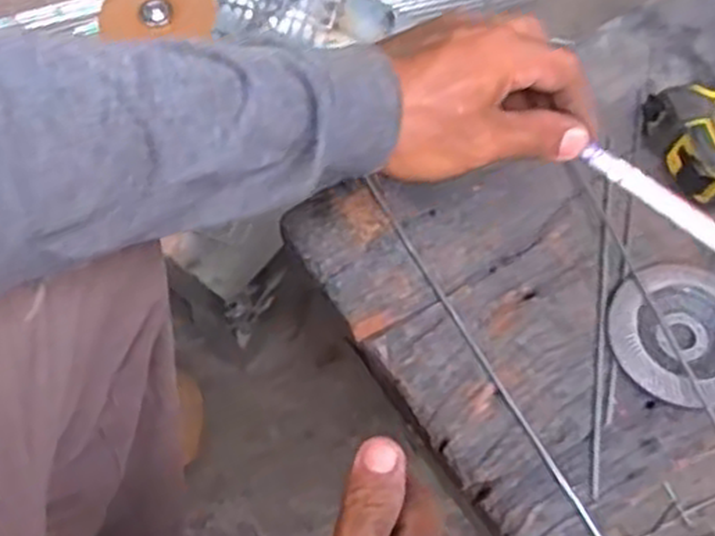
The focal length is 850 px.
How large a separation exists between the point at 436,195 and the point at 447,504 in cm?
41.8

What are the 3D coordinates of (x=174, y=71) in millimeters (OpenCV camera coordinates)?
(-71, -76, 325)

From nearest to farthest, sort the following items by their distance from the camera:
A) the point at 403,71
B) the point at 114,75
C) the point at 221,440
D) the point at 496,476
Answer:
the point at 114,75 → the point at 403,71 → the point at 496,476 → the point at 221,440

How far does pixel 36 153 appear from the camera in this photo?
0.966 ft

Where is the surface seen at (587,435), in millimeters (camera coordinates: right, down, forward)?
(123, 90, 462)

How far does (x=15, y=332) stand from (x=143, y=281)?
76 mm

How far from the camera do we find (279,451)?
34.07 inches

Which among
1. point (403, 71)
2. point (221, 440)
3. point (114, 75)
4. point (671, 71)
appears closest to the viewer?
point (114, 75)

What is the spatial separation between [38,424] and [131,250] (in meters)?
0.101

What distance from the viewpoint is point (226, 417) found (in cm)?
84.8

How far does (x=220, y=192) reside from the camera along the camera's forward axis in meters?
0.371

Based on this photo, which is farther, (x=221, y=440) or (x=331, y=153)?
(x=221, y=440)

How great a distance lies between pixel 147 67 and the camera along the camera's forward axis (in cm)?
31.8

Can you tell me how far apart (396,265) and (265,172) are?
0.503 ft

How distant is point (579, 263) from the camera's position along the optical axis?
51.0 cm

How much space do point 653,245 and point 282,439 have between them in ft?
1.567

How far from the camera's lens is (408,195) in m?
0.519

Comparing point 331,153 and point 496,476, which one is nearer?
point 331,153

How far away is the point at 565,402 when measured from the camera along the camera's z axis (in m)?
0.471

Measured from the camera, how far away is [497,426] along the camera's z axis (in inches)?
18.17

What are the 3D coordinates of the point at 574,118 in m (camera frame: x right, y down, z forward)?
(0.104, -0.072, 0.422)

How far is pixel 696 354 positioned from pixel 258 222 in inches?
17.25
